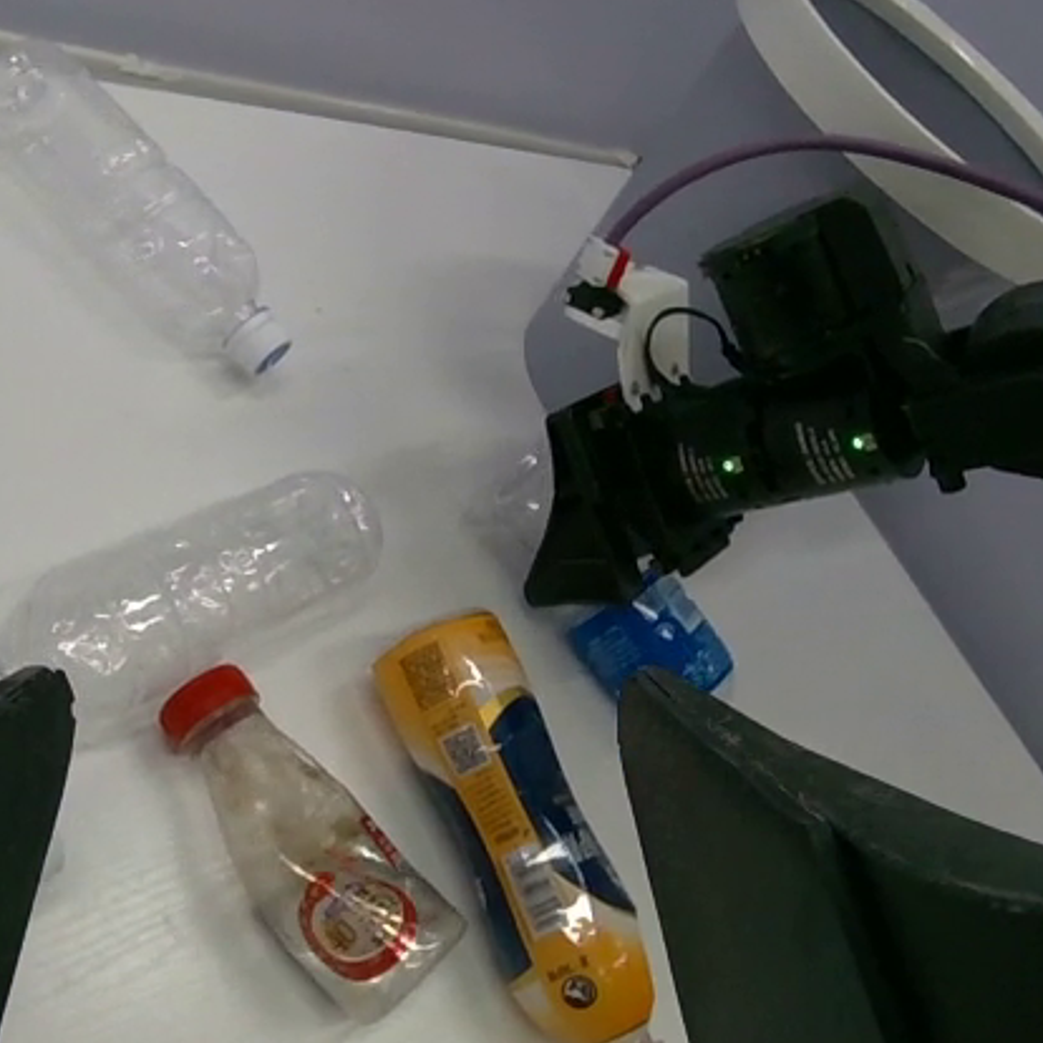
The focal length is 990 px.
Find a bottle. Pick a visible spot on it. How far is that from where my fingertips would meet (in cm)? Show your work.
Where the fingertips would meet: at (343, 671), depth: about 14.9 cm
Bottle: at (137, 215), depth: about 53.0 cm
Ahead = object depth - fingertip depth = 53.0 - 14.9 = 38.1 cm
Right of the fingertips: about -12.6 cm
Down from the fingertips: about -20.4 cm
Total distance = sqrt(ahead^2 + right^2 + down^2) = sqrt(38.1^2 + (-12.6)^2 + (-20.4)^2) = 45.0 cm
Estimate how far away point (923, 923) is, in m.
0.065
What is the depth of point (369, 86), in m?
0.776
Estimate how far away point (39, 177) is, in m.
0.537
